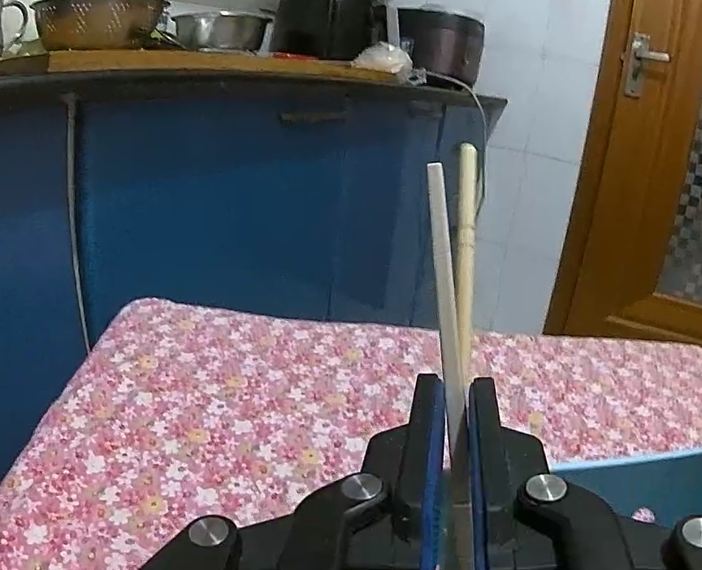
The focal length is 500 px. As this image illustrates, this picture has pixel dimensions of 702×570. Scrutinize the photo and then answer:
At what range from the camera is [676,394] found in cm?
35.2

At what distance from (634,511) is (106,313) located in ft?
1.659

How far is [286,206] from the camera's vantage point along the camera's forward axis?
2.340ft

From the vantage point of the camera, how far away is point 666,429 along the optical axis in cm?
30.4

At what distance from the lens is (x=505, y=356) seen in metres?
0.401

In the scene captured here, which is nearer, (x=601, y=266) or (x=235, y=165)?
(x=235, y=165)

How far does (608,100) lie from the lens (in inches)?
46.60

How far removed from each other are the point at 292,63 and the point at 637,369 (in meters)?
0.538

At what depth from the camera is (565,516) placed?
69 millimetres

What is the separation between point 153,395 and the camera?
1.015 feet

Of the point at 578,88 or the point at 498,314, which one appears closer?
the point at 578,88

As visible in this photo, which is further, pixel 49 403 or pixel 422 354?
pixel 49 403

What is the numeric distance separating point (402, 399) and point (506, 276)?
1.280 m

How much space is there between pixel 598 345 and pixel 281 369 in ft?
0.957

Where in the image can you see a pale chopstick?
[446,308]

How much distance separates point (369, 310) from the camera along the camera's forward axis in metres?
1.057

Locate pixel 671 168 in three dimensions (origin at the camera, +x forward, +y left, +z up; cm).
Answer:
(114.3, -86.9, 32.4)

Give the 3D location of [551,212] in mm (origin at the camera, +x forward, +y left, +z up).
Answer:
(1397, -593, 218)
